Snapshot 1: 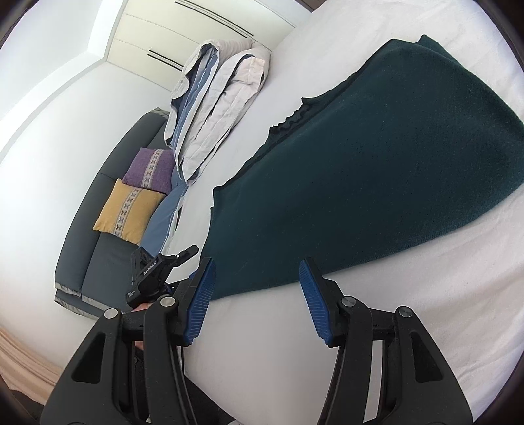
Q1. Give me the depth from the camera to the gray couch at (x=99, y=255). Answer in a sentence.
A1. The picture puts the gray couch at (x=99, y=255) at a depth of 109.3 centimeters.

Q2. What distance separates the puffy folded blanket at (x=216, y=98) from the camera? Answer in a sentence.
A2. Seen from the camera, the puffy folded blanket at (x=216, y=98) lies at a depth of 70.0 centimeters.

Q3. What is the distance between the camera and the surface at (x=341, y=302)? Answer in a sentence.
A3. Seen from the camera, the surface at (x=341, y=302) lies at a depth of 8.0 centimeters.

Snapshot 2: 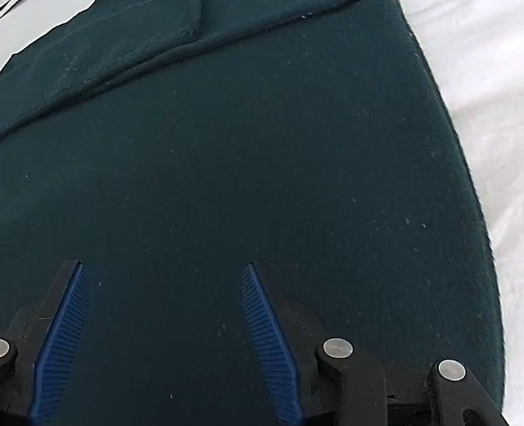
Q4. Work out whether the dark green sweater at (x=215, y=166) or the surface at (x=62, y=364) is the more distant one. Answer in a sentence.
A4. Ranking the dark green sweater at (x=215, y=166) and the surface at (x=62, y=364) by depth, the farther comes out as the dark green sweater at (x=215, y=166).

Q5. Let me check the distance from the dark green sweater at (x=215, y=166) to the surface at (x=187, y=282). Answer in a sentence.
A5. Going straight from the dark green sweater at (x=215, y=166) to the surface at (x=187, y=282) covers 6.3 centimeters.

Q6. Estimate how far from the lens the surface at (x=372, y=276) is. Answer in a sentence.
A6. In this image, the depth of the surface at (x=372, y=276) is roughly 15.4 centimeters.

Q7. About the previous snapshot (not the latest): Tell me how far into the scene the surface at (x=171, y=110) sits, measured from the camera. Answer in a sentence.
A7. The camera sees the surface at (x=171, y=110) at a depth of 90.0 centimeters.

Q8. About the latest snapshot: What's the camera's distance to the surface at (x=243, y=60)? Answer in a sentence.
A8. From where the picture was taken, the surface at (x=243, y=60) is about 24.2 centimeters away.

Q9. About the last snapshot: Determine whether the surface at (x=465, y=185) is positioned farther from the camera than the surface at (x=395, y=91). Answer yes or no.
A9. No.

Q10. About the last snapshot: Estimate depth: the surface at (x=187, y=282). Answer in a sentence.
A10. The distance from the camera to the surface at (x=187, y=282) comes out to 18.2 centimeters.

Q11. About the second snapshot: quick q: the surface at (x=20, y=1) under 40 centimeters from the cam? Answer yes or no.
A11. No.

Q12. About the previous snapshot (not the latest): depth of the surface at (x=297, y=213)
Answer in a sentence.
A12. The surface at (x=297, y=213) lies at roughly 20.9 centimeters from the camera.

